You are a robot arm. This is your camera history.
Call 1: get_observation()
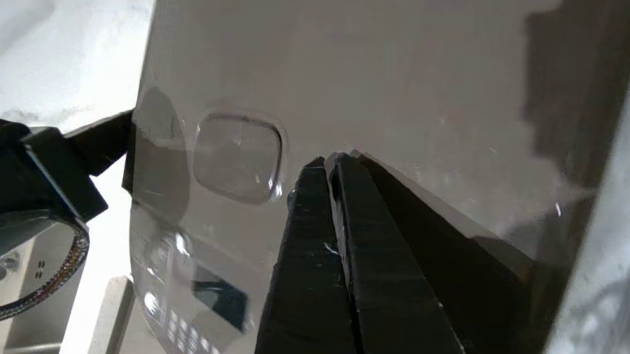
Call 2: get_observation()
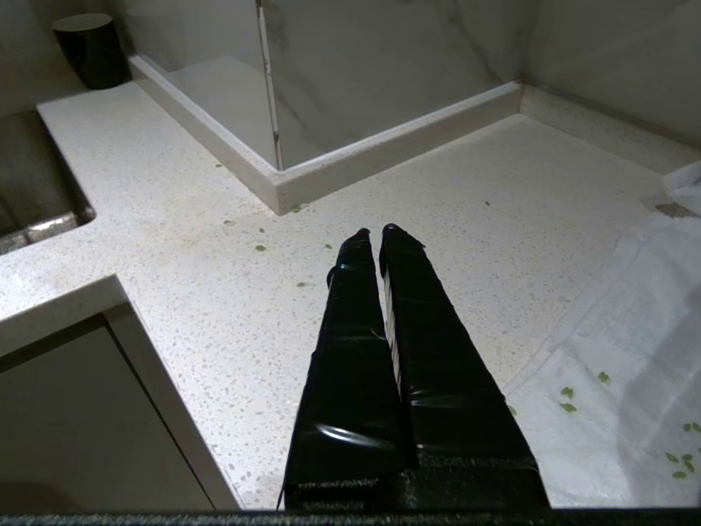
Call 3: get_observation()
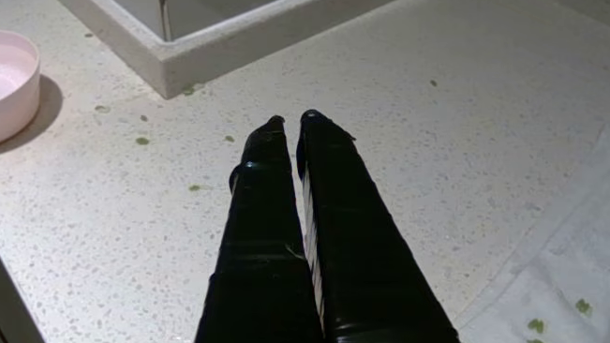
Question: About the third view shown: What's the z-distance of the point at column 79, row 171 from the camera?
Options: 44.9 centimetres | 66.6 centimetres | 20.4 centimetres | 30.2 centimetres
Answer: 44.9 centimetres

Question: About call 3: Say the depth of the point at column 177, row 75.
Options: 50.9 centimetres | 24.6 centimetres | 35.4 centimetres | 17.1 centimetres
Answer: 50.9 centimetres

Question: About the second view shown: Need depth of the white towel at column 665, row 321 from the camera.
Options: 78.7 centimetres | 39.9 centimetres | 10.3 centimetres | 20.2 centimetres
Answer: 39.9 centimetres

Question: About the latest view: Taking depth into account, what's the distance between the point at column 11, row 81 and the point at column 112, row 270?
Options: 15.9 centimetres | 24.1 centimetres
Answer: 24.1 centimetres

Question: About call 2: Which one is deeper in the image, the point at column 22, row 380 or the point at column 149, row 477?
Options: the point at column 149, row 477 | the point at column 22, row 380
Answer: the point at column 149, row 477

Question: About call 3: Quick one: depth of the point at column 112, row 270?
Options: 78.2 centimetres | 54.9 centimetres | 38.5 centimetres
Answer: 38.5 centimetres

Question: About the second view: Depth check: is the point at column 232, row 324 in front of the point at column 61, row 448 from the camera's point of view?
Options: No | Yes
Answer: Yes

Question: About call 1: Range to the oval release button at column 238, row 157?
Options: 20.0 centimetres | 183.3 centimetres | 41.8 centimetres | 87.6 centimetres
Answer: 20.0 centimetres

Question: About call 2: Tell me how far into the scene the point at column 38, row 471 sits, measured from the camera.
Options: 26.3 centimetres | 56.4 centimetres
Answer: 56.4 centimetres

